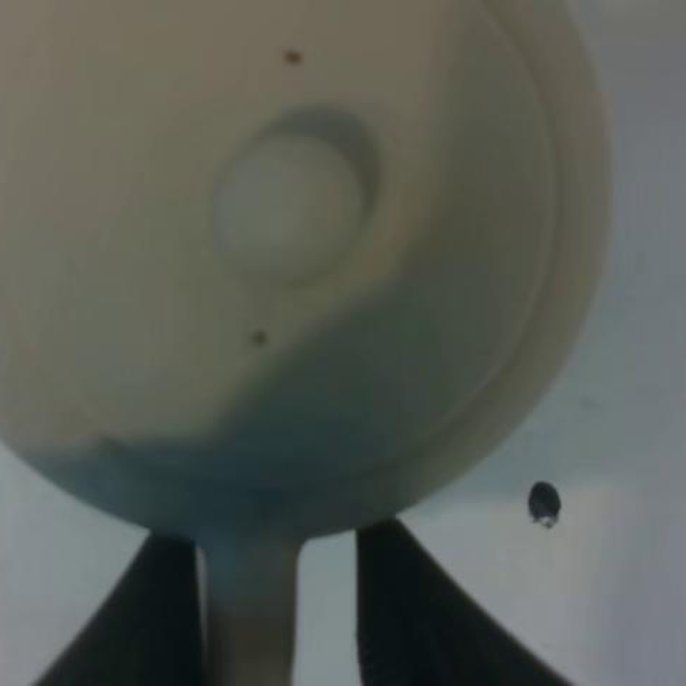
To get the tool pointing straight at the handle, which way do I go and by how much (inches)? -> 0.1 in left, 0.2 in down
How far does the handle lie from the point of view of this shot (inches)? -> 4.5 in
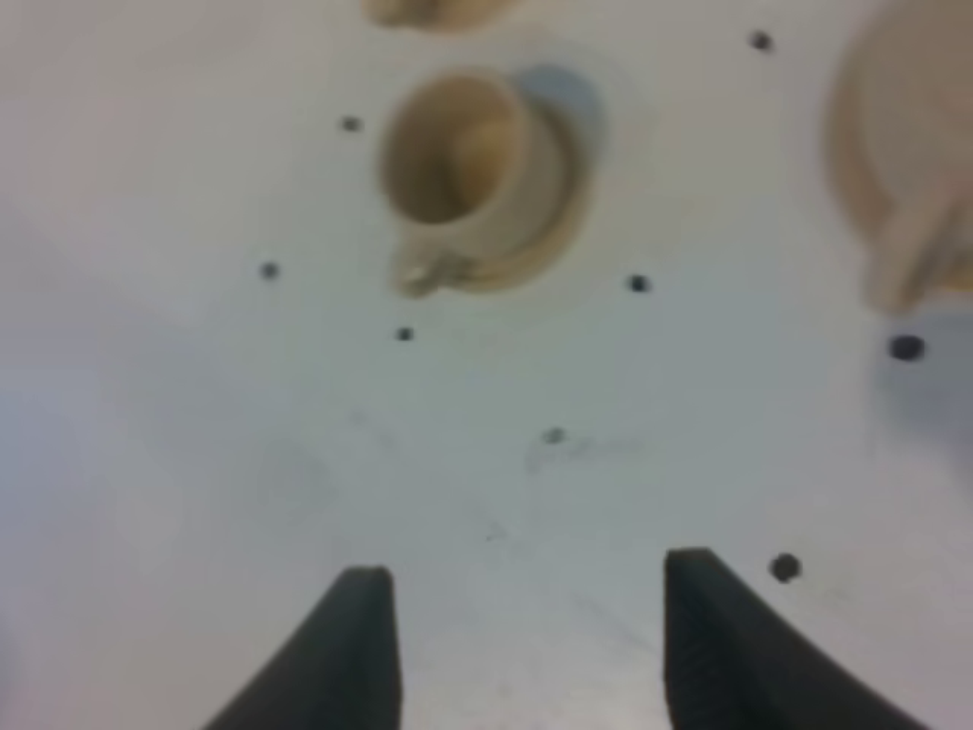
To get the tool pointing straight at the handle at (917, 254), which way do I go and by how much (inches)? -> 4.8 in right, 0.0 in up
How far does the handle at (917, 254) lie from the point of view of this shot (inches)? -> 10.4 in
